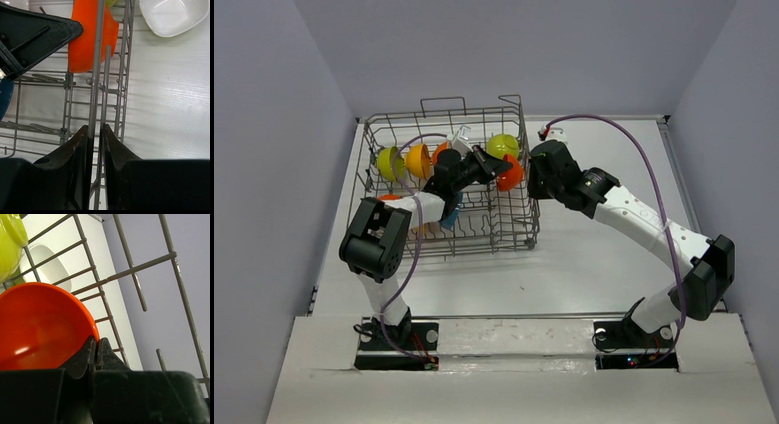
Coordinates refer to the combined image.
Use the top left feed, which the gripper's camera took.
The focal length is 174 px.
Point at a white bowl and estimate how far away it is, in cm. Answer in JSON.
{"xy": [173, 15], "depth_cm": 32.2}
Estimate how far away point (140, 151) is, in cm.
34.9
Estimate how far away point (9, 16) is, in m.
0.168
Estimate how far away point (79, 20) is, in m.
0.197
